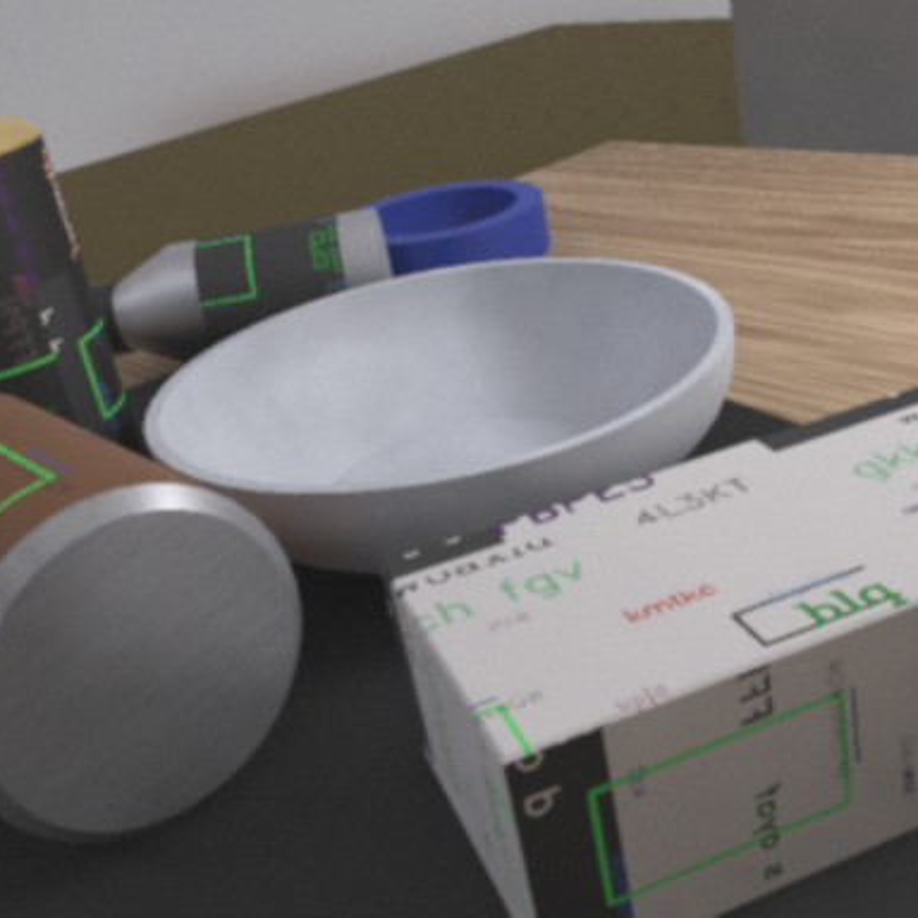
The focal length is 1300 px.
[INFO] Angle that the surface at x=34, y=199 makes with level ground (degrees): 90
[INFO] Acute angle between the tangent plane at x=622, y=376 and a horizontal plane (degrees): 36
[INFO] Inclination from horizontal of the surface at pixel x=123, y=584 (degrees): 90
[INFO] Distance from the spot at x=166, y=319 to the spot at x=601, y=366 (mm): 187
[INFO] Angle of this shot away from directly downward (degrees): 65
